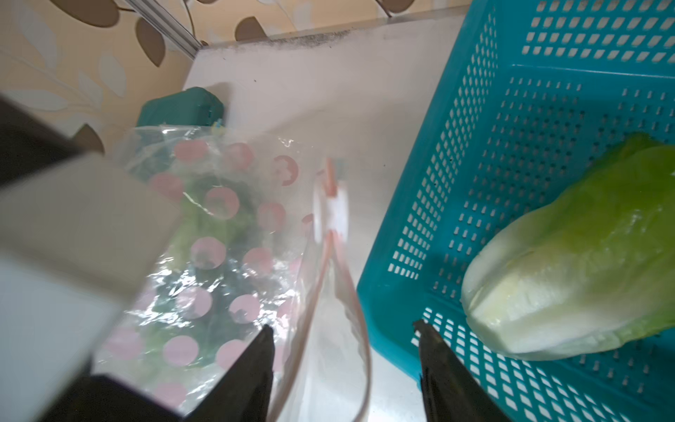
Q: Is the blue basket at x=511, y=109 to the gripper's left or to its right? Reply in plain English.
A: I'd say right.
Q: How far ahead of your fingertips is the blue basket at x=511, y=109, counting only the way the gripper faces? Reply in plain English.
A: About 22.8 cm, forward only.
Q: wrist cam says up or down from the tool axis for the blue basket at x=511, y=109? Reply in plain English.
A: Up.
